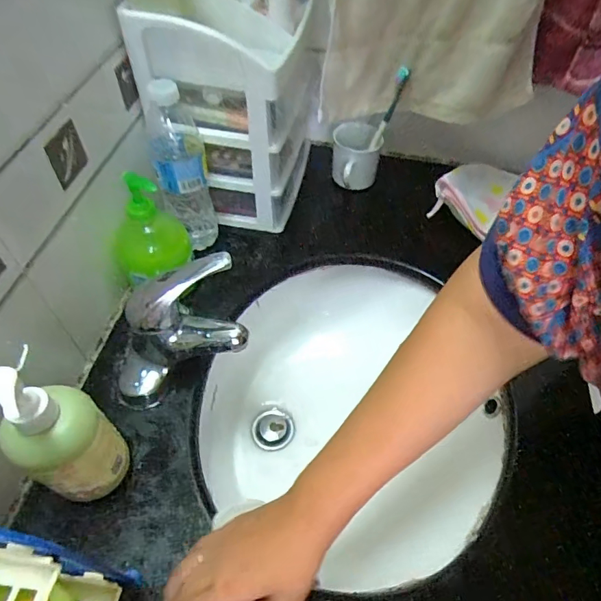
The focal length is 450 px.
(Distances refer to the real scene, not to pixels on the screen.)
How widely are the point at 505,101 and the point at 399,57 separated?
0.473ft

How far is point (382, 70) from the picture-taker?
61.0 centimetres

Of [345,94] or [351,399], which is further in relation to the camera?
[351,399]

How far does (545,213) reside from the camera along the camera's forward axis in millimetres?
276

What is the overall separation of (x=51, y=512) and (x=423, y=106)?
0.639 metres

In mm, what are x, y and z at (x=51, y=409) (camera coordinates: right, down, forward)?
(-192, 85, 363)

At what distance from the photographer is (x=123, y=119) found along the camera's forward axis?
603 mm

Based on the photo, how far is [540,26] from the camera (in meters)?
0.503

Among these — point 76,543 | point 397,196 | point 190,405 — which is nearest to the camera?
point 76,543

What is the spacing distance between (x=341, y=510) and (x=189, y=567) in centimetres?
13.5

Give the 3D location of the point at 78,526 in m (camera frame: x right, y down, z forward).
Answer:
(-0.208, 0.213, 0.430)

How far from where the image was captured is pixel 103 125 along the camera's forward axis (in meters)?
0.610

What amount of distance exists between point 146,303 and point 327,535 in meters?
0.284

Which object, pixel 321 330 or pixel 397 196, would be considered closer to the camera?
pixel 321 330

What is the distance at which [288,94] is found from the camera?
1.874 ft

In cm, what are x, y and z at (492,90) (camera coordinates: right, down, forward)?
(23.9, -26.0, 56.5)

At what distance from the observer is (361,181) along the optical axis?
2.406 ft

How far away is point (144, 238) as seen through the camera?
0.544m

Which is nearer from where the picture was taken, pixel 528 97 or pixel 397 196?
pixel 528 97

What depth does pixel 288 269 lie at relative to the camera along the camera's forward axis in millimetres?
666

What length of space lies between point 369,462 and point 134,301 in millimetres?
282

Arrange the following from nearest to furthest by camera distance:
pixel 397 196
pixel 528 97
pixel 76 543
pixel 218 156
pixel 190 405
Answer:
pixel 76 543 → pixel 190 405 → pixel 528 97 → pixel 218 156 → pixel 397 196

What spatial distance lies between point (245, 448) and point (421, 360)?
37.2 cm
